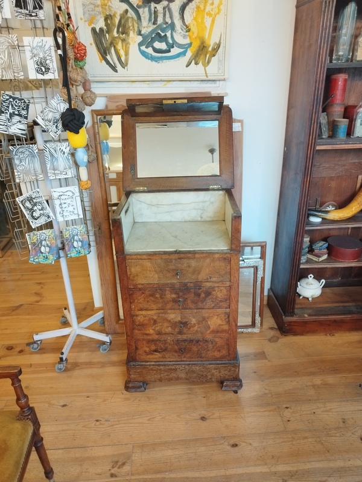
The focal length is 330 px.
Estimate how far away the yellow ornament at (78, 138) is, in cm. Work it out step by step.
Edge pixels: (80, 129), (85, 146)
True size ≈ 8.0 cm
Size in the image = √((85 − 80)² + (146 − 129)²) = 18 px
Distance from the camera = focal length × true size / size in the image = 330 × 8.0 / 18 = 146.7 cm
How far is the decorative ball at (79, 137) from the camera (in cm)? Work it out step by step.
Edge pixels: (80, 129), (85, 146)
True size ≈ 8.1 cm
Size in the image = √((85 − 80)² + (146 − 129)²) = 18 px
Distance from the camera = focal length × true size / size in the image = 330 × 8.1 / 18 = 148.5 cm
